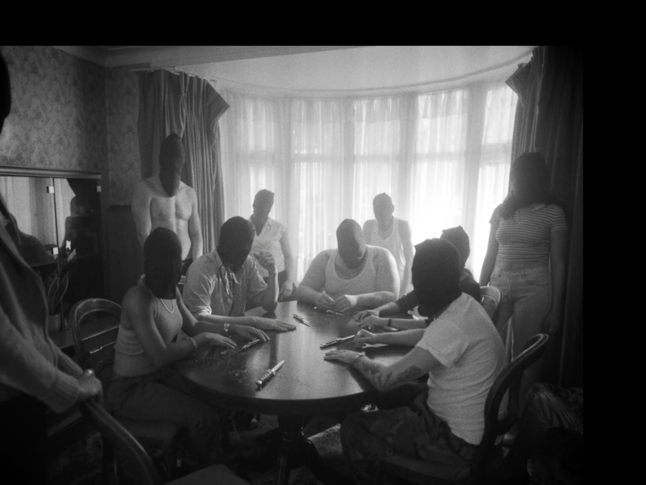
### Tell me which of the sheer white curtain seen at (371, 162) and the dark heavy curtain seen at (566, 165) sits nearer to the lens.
dark heavy curtain

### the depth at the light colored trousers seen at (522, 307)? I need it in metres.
2.63

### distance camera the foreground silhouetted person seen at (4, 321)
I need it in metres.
1.29

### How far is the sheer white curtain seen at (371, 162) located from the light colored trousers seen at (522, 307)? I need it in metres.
2.46

